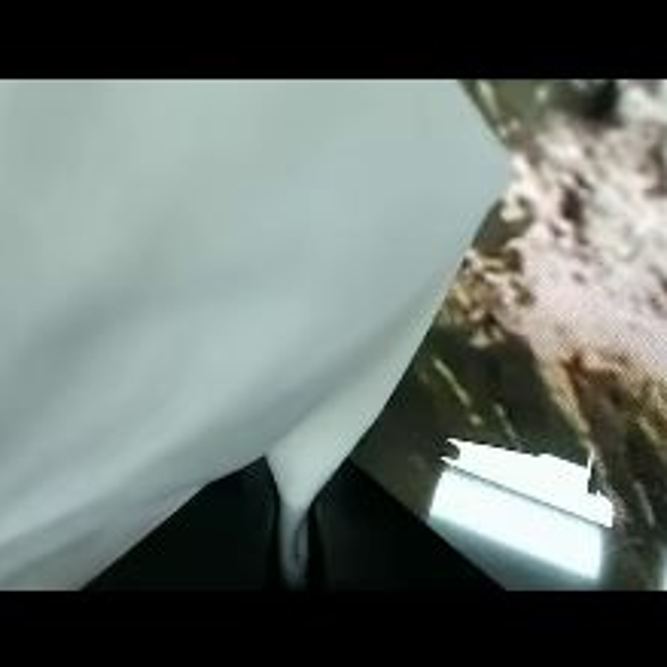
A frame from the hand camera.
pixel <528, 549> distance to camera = 13.2 cm
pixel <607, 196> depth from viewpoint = 10.6 cm
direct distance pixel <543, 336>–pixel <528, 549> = 4.3 cm
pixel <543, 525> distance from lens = 13.0 cm
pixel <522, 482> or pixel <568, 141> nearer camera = pixel <568, 141>
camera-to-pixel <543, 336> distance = 11.7 cm
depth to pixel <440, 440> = 13.1 cm
